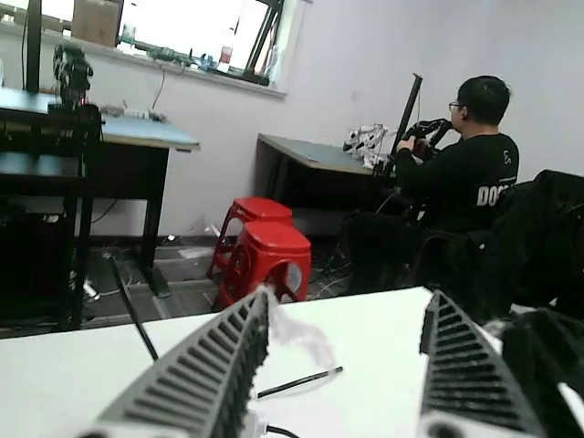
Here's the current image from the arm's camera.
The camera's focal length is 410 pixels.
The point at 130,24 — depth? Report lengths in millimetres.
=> About 1378 millimetres
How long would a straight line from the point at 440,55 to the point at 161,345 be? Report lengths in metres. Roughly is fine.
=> About 2.07 metres
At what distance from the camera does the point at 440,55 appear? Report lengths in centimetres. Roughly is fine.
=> About 203 centimetres
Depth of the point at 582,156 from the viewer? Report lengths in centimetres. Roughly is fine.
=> About 167 centimetres
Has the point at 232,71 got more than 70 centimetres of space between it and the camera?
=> Yep
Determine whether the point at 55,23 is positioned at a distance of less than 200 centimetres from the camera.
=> Yep
